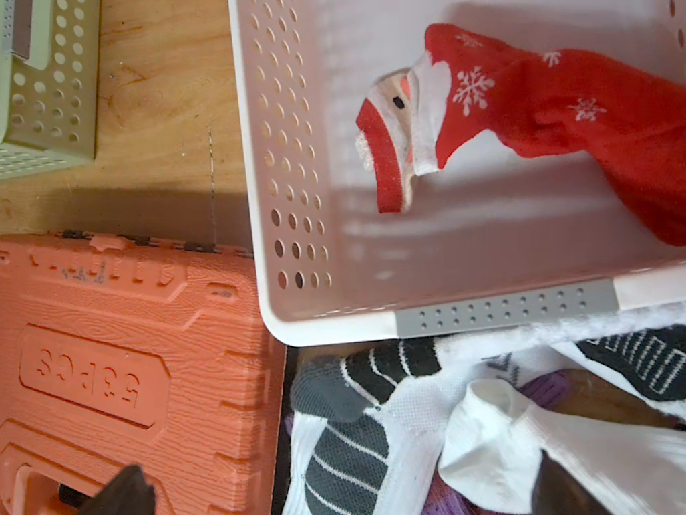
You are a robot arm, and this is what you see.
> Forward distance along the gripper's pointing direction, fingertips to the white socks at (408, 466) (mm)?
93
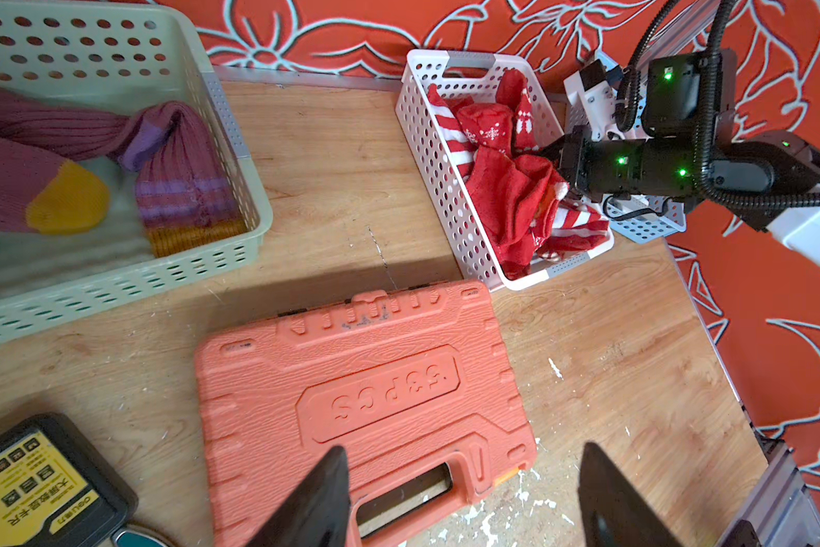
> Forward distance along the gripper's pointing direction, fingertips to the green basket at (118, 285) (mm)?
153
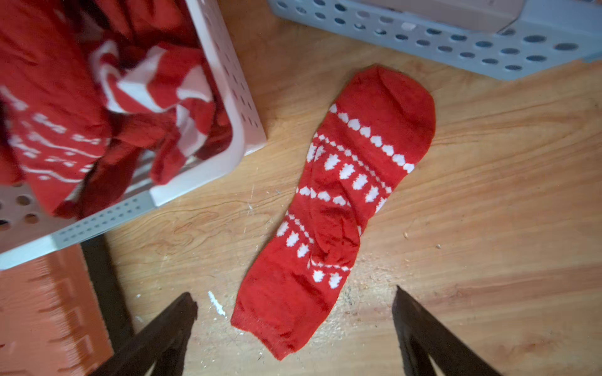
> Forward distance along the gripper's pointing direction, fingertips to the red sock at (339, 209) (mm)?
84
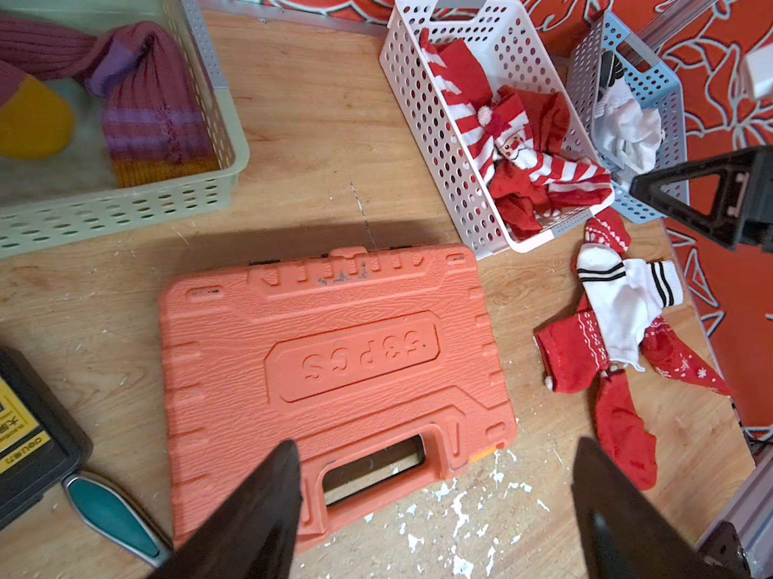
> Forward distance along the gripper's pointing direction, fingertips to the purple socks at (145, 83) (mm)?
246
